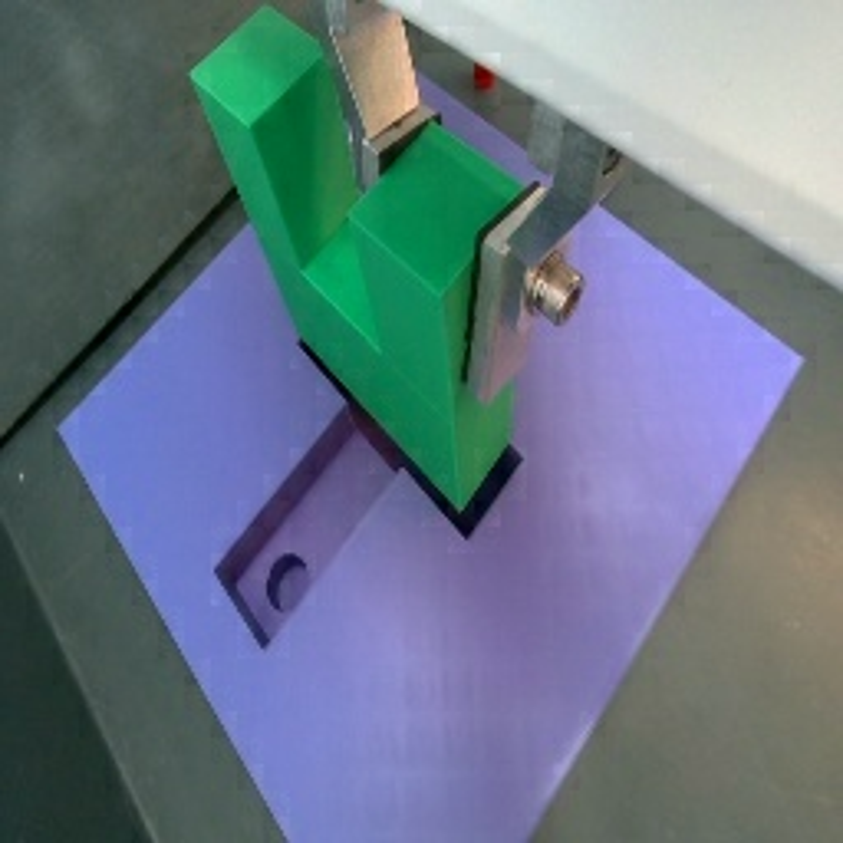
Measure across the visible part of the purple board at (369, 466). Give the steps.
Actual span ≈ 23.1 cm
Opposite edges: (166, 314), (630, 661)
Span in the image = √((630 − 166)² + (661 − 314)²) = 579 px
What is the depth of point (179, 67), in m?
0.32
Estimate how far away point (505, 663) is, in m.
0.18
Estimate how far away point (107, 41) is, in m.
0.30
